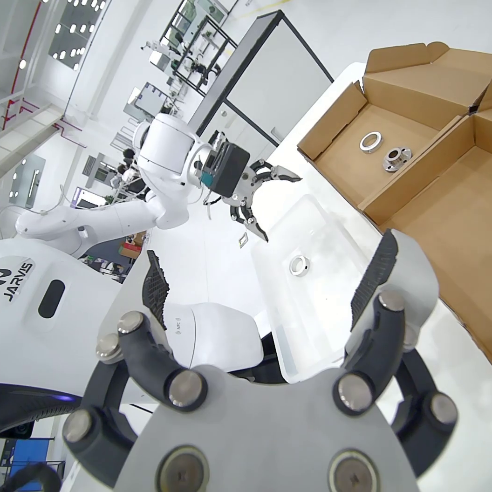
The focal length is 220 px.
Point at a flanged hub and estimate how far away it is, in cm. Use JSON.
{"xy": [396, 158], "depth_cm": 42.6}
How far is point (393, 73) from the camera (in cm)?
49.2
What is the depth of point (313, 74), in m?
0.935
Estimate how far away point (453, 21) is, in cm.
125.3
